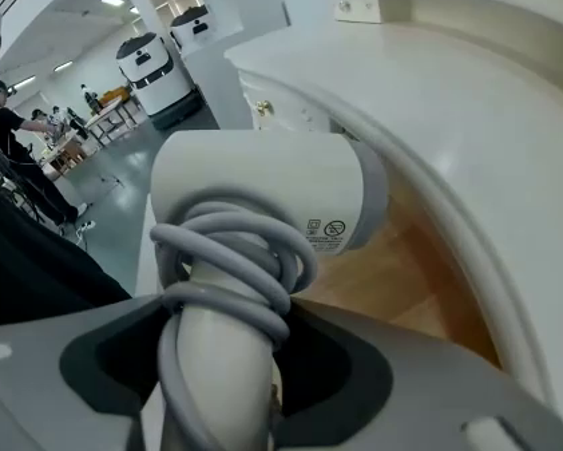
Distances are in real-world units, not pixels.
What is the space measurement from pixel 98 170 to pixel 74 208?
87.2 cm

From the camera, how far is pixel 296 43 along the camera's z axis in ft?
1.106

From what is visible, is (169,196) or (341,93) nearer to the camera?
(169,196)

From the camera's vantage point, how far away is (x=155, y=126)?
1.984 meters

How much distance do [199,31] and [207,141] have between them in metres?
2.555

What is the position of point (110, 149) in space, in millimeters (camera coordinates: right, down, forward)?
(-2693, -1207, 2331)

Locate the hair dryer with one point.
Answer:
(253, 208)

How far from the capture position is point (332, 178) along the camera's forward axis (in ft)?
0.324

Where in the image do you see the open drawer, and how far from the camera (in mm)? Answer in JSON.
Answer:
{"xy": [282, 107], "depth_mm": 334}

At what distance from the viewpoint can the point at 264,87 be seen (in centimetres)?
33.7

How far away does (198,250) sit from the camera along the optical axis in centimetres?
6.7

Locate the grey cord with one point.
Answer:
(234, 265)

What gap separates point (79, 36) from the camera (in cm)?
183.0

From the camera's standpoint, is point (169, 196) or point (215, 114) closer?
point (169, 196)

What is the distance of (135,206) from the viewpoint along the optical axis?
1.402 meters

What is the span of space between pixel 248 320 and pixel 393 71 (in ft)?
0.932

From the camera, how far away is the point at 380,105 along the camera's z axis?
16.4 cm

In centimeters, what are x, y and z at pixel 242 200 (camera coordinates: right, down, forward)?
(-1.7, -1.1, 8.7)

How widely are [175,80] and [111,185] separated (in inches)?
56.58

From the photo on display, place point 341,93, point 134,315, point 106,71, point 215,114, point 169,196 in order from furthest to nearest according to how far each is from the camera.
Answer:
point 106,71
point 215,114
point 341,93
point 169,196
point 134,315
